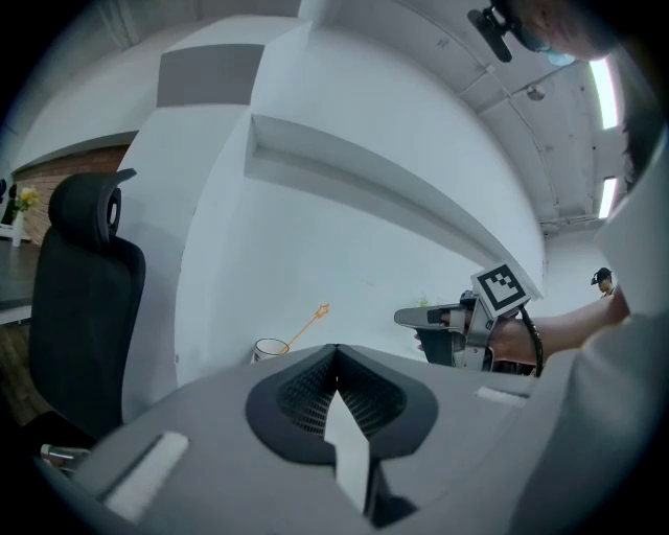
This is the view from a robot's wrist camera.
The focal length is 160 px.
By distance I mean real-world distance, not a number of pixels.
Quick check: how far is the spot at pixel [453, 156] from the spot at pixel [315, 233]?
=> Approx. 85.0 cm
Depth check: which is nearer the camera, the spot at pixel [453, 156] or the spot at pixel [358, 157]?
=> The spot at pixel [358, 157]
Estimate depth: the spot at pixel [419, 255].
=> Approx. 70.4 cm
